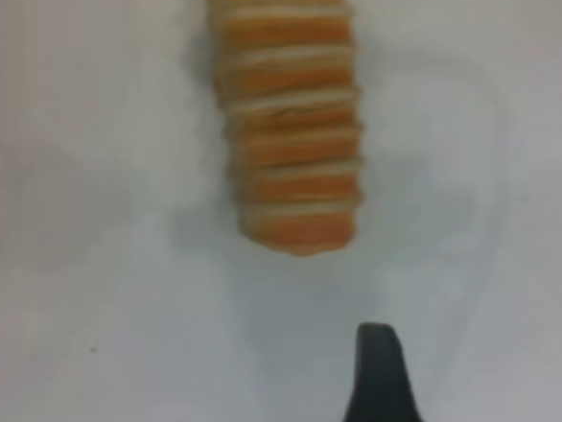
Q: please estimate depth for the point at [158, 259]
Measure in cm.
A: 28.7
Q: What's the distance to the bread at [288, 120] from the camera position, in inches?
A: 9.9
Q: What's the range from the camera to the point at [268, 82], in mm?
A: 249
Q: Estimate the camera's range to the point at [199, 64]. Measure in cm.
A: 27.9
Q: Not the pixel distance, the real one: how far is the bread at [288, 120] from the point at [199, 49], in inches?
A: 2.4
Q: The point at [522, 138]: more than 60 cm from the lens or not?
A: no
